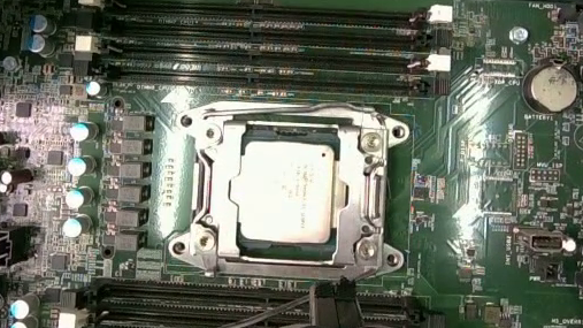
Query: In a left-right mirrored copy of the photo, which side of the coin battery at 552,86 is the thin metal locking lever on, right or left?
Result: Right
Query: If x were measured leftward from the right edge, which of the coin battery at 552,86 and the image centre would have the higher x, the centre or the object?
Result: The centre
